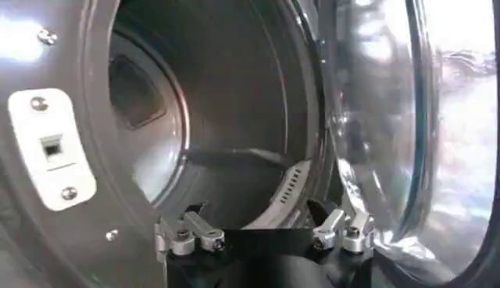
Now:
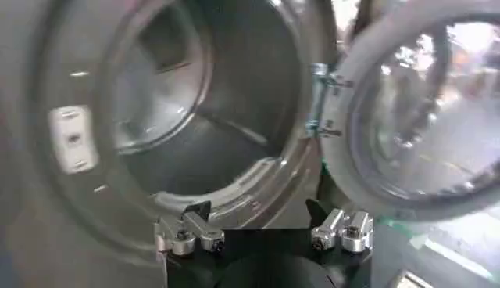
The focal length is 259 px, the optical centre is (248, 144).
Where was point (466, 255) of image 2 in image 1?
out of view
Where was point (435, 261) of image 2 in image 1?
out of view
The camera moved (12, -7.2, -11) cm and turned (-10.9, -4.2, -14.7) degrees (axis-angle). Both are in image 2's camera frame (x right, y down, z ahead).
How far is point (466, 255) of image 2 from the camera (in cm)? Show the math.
Match in image 1: out of view, so can't triangulate
Depth: about 84.9 cm
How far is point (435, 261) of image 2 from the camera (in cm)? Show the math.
Match in image 1: out of view, so can't triangulate
Depth: about 84.1 cm
